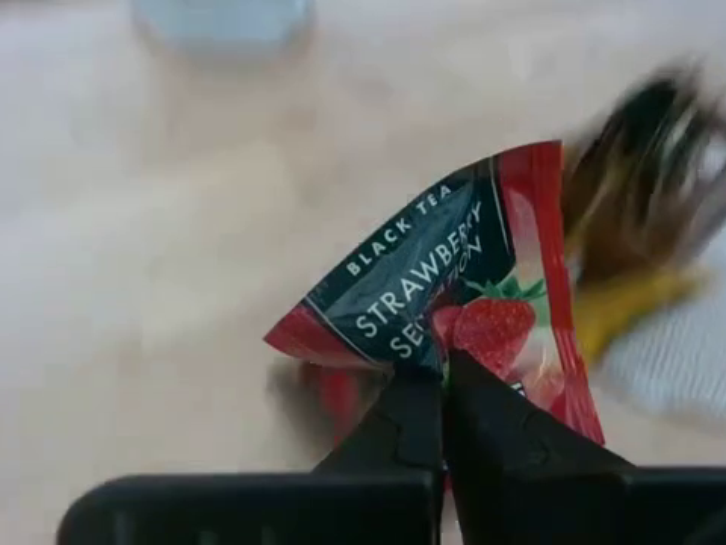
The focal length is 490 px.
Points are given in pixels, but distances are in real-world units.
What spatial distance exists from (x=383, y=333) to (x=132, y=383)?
16.6cm

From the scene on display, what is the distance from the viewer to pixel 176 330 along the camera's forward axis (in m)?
0.232

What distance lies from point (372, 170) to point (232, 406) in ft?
0.495

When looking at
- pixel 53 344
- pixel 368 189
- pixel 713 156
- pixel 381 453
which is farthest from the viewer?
pixel 368 189

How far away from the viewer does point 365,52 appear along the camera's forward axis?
1.104 ft

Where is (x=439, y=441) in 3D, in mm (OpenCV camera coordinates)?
(11, 24, 68)

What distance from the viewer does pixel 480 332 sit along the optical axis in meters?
0.103

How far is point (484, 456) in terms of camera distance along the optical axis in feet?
0.227

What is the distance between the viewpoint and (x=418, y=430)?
0.068 metres

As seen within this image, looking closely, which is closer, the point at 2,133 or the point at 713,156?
the point at 713,156

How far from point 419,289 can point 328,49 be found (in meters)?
0.284

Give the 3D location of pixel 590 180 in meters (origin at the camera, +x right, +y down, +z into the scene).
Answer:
(0.108, -0.043, 0.226)

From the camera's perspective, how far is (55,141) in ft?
0.926

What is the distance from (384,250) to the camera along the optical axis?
0.339ft

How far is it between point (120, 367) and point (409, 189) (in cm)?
17.2

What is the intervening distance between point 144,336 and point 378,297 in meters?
0.169

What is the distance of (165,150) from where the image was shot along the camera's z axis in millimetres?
284

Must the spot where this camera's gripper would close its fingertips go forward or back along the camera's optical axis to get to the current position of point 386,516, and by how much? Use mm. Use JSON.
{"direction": "back", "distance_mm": 73}

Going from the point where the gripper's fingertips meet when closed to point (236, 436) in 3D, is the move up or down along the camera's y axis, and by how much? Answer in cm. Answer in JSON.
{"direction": "down", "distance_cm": 5.0}

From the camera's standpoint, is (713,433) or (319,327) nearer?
(319,327)

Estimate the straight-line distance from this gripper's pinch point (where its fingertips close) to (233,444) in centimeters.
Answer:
13.4

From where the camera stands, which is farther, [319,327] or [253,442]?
[253,442]

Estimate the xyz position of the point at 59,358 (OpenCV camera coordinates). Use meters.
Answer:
(-0.135, 0.038, 0.223)

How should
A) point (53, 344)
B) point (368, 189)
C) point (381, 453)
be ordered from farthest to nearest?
1. point (368, 189)
2. point (53, 344)
3. point (381, 453)

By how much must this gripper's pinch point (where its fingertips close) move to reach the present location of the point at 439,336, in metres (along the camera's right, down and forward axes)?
(0.000, -0.007, -0.009)

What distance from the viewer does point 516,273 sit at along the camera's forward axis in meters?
0.108

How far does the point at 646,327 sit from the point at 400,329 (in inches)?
7.97
